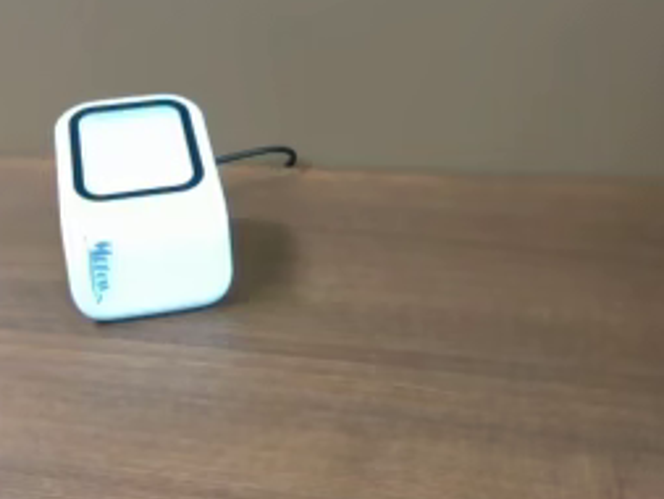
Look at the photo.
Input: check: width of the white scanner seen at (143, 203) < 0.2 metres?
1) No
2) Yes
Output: 2)
